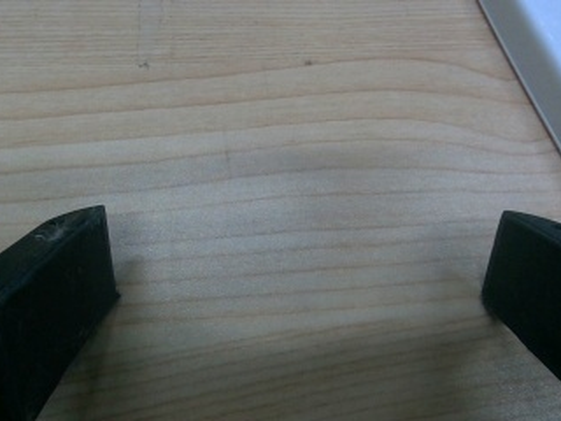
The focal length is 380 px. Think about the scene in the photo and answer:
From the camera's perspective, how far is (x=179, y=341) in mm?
90

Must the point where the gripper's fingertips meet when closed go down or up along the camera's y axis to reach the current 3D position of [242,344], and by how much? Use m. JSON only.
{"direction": "down", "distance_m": 0.025}

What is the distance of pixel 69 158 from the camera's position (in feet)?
0.359

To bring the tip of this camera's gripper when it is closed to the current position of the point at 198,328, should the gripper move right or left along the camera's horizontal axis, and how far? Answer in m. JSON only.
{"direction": "left", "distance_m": 0.024}

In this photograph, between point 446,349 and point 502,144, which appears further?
point 502,144

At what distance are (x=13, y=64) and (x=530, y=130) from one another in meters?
0.169

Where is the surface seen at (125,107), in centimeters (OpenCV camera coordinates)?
(-4.9, -3.2, 11.8)

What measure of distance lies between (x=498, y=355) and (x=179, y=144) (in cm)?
10.1

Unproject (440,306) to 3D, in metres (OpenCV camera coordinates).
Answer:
(0.040, 0.024, 0.097)

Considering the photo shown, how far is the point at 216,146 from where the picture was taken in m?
0.113

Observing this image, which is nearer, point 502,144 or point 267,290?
point 267,290

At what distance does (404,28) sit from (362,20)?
15mm

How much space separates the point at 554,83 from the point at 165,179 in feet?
0.409

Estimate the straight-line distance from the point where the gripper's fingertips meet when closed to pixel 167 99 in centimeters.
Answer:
5.9

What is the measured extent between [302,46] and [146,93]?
5.5 cm

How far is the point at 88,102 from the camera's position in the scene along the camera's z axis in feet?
0.387

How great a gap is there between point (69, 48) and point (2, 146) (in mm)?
42

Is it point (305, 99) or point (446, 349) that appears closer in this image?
point (446, 349)

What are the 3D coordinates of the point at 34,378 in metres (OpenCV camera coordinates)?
(-0.039, 0.027, 0.058)

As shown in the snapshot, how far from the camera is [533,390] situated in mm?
90

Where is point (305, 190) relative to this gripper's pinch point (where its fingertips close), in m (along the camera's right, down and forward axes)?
(0.003, -0.013, -0.005)

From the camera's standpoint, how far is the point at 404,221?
0.106 metres

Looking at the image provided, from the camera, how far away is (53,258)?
0.205 feet

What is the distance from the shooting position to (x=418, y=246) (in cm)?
10.3

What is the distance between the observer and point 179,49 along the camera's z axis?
12.9cm
